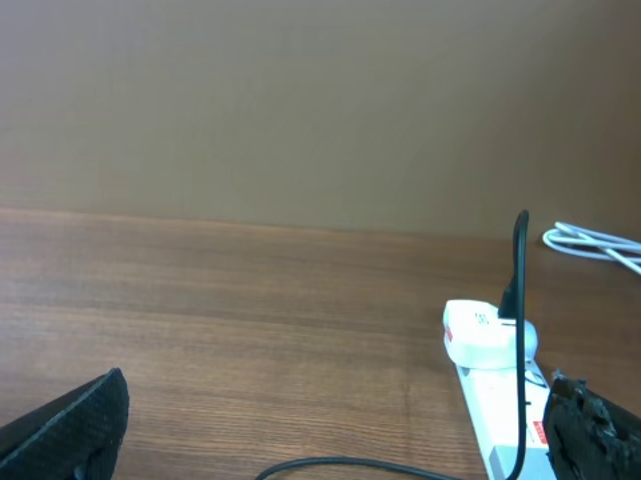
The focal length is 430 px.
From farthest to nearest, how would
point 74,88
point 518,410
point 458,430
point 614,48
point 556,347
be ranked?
point 74,88 > point 614,48 > point 556,347 > point 458,430 > point 518,410

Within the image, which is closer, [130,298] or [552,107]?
[130,298]

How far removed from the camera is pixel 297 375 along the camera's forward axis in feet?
1.204

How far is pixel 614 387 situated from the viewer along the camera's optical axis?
14.50 inches

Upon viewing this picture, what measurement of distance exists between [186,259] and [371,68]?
0.337 meters

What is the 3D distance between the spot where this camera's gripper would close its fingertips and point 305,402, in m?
0.264

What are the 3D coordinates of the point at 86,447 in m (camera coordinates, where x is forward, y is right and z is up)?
(0.082, -0.044, -0.039)

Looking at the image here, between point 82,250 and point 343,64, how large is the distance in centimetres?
40.5

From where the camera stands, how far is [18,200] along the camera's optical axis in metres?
0.656

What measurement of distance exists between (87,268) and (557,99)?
0.627m

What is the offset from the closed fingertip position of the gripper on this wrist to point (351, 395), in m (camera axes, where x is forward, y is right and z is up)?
(0.254, 0.022, -0.091)

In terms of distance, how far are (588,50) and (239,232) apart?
0.517 metres

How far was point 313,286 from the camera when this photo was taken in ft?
1.641

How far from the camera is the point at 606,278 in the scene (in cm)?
55.5

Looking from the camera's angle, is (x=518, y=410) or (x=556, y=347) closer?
(x=518, y=410)

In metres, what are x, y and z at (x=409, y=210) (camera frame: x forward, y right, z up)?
(0.636, 0.132, 0.044)

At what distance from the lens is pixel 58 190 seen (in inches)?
25.43

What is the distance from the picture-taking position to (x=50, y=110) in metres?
0.596

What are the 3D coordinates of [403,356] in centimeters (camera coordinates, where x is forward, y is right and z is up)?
(39.4, 7.7, -10.7)

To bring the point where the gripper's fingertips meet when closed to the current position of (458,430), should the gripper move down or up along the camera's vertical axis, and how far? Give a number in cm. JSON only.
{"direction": "down", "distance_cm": 10.9}

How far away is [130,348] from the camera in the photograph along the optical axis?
388mm

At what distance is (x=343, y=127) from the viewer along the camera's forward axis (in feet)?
1.931

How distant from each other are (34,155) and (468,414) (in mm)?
649

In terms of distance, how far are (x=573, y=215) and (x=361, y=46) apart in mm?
397

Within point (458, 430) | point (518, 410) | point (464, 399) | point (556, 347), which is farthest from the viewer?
point (556, 347)

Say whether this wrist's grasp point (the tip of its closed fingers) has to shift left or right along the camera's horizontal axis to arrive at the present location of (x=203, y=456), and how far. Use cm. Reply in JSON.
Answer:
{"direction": "left", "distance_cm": 8.2}

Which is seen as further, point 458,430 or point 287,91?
point 287,91
